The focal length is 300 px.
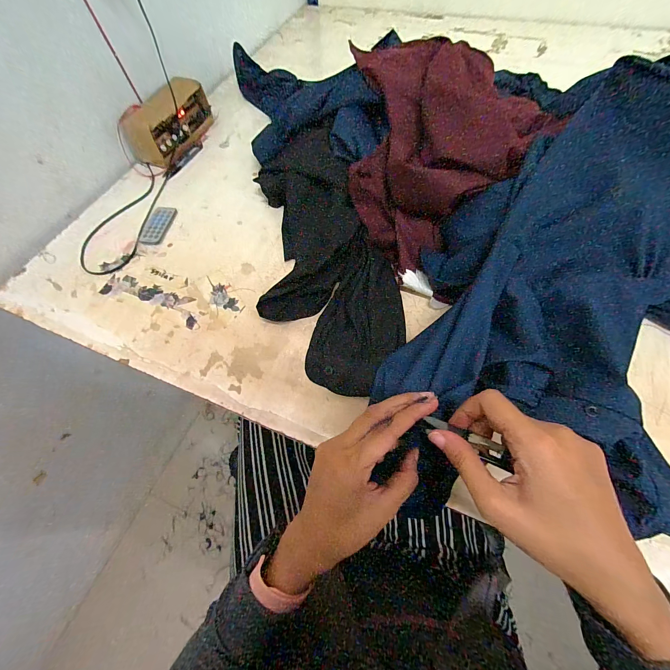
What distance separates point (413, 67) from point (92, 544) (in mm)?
1389

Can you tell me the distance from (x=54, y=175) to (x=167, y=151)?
7.54 inches

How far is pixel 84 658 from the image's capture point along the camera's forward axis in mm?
872

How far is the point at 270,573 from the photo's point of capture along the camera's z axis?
252 millimetres

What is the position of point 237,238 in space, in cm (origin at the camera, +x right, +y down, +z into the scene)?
(-16.8, -16.5, 51.8)

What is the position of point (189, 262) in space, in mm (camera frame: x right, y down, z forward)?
(-240, -120, 499)

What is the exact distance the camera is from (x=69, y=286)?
488 millimetres

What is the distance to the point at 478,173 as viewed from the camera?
405 millimetres

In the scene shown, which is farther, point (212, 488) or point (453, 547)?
point (212, 488)

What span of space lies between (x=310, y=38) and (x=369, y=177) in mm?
727

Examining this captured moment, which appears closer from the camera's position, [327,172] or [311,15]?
[327,172]

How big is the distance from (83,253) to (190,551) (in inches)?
37.03

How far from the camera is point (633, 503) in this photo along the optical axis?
0.919 ft

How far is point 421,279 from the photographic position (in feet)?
1.40

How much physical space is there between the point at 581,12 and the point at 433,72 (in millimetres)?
1051

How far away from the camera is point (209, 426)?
1.12m

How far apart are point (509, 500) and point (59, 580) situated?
1.23m

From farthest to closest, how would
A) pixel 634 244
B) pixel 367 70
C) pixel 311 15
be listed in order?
1. pixel 311 15
2. pixel 367 70
3. pixel 634 244

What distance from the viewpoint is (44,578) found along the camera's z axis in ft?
2.66

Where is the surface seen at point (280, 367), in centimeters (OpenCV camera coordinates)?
(-7.4, 4.5, 40.9)

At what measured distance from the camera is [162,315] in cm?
45.7

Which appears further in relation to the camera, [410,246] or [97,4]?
[97,4]

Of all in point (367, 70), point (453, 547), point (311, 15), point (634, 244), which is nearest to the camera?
point (634, 244)
